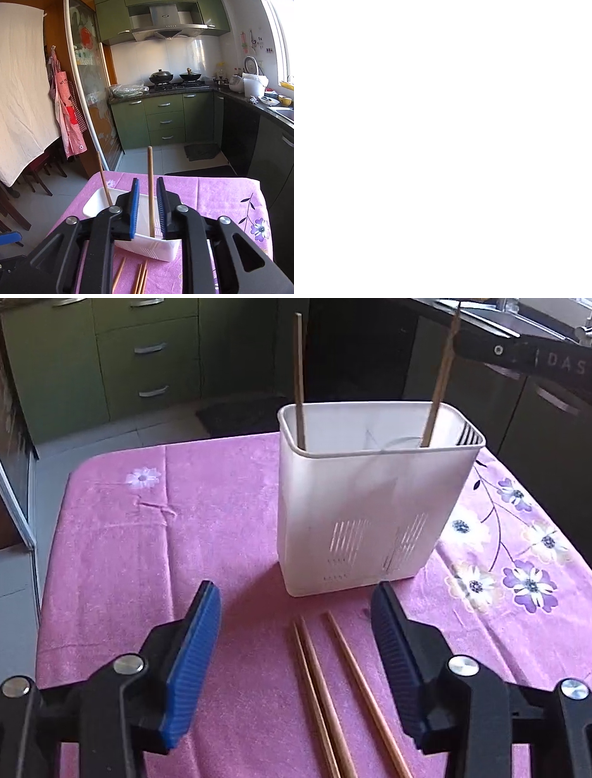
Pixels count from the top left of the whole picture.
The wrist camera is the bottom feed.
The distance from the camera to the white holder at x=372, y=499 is 26 cm.
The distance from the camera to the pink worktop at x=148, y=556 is 36 cm.
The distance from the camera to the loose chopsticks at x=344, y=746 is 25 cm.
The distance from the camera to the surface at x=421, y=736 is 7 cm.
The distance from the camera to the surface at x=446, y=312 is 91 cm.
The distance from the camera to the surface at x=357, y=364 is 134 cm.
